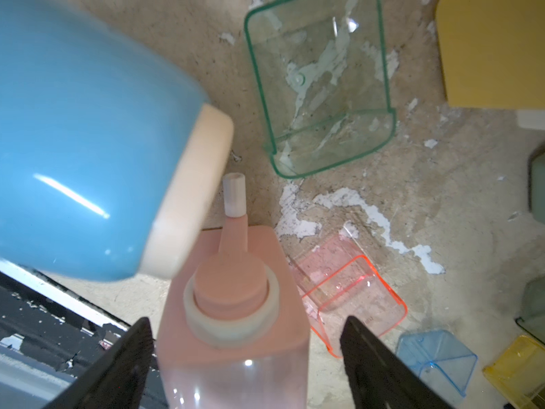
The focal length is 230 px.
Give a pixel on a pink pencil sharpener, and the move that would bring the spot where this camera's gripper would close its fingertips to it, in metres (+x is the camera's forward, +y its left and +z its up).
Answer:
[233, 339], offset (-0.026, 0.003, 0.010)

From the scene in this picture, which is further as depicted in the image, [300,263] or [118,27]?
[300,263]

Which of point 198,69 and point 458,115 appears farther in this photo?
point 458,115

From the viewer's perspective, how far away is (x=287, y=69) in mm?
114

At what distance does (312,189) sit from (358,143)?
3.6 cm

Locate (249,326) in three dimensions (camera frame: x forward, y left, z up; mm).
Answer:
(71, 7, -35)

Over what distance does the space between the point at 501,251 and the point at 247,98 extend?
0.228 meters

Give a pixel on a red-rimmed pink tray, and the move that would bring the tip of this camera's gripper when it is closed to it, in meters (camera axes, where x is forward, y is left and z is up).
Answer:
[350, 294], offset (0.089, -0.068, -0.016)

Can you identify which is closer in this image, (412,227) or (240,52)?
(240,52)

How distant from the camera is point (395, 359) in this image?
7.2 centimetres

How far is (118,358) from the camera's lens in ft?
0.215

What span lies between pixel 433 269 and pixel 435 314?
0.051 m

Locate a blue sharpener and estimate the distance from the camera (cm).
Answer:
(49, 141), 3.3 cm

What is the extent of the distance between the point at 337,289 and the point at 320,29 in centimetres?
15.7

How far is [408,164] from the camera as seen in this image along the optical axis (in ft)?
0.495

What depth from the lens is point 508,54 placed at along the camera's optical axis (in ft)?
0.336

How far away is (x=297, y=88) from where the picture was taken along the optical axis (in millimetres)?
119

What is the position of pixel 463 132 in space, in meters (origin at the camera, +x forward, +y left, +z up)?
(0.151, -0.115, 0.041)

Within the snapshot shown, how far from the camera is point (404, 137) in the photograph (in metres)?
0.143

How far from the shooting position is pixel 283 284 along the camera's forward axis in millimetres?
91
